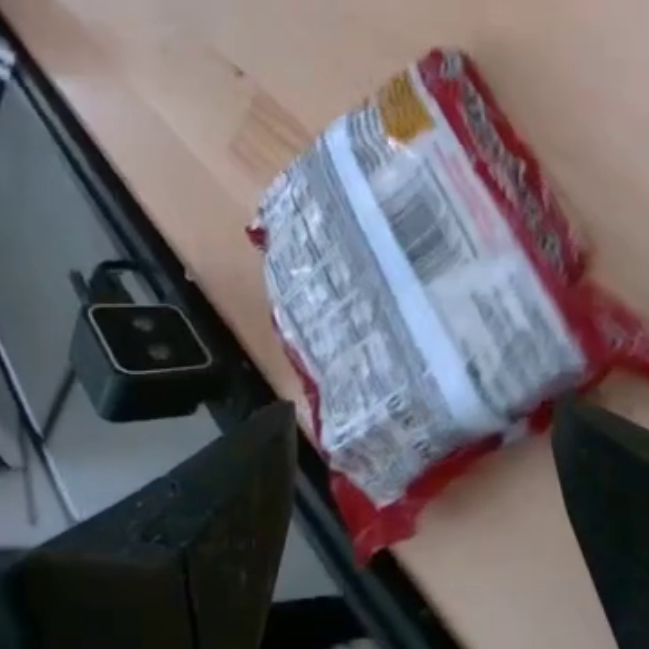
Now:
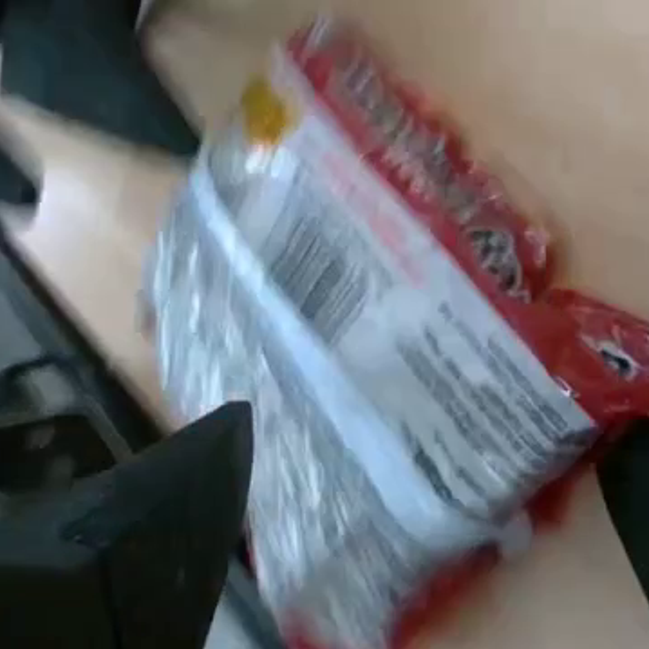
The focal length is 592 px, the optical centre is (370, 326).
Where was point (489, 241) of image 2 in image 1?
[546, 241]
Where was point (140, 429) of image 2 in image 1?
[218, 334]
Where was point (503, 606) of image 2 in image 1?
[498, 493]
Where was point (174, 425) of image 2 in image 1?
[247, 335]
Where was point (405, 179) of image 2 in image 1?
[502, 189]
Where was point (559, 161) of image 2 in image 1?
[601, 200]
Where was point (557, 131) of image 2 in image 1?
[604, 179]
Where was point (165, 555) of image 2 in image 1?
on the gripper
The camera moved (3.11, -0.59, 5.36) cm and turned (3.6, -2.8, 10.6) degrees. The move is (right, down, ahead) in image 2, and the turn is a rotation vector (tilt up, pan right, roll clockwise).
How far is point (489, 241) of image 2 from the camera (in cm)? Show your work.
Match in image 1: (546, 241)
Lens distortion: small
Corrected for the turn = (546, 241) rotated by (-3.6, 2.8, -10.6) degrees = (561, 244)
Parallax in x = 561 − 489 = 72 px
Pixels from centre = 561 − 370 = 191 px
Depth = (focal length × move right − pixels from centre × move ahead) / parallax = (592 × 3.11 − 191 × 5.36) / 72 = (1841.12 − 1023.76) / 72 = 817.36 / 72 = 11.4 cm
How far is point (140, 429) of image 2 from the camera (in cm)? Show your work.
Match in image 1: (218, 334)
Lens distortion: small
Corrected for the turn = (218, 334) rotated by (-3.6, 2.8, -10.6) degrees = (255, 396)
Parallax in x = 255 − 140 = 115 px
Pixels from centre = 255 − 370 = -115 px
Depth = (focal length × move right − pixels from centre × move ahead) / parallax = (592 × 3.11 − (-115) × 5.36) / 115 = (1841.12 − (-616.4)) / 115 = 2457.52 / 115 = 21.4 cm
